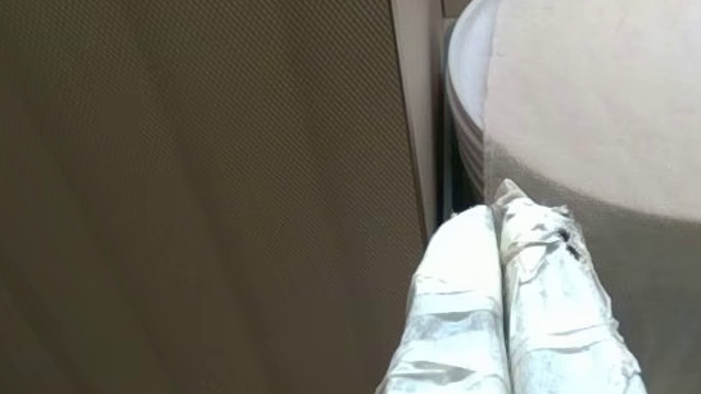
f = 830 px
Depth reading at the point at (163, 218), in inches? A rough figure will do. Answer in JSON. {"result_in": 12}
Given 5 inches, is the point at (339, 170) nearer the camera than that? Answer in JSON. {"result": false}
delta depth the point at (506, 7) vs the point at (175, 299), in inches? A rough figure will do. Answer in JSON. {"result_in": 4}
What's the depth of the point at (184, 275) in this frame, in inches? A rough figure will do. Answer in JSON. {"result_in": 13}
Can you estimate how far the point at (117, 191) is from the point at (184, 275), in inches? A rough figure will do. Answer in JSON. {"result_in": 2}
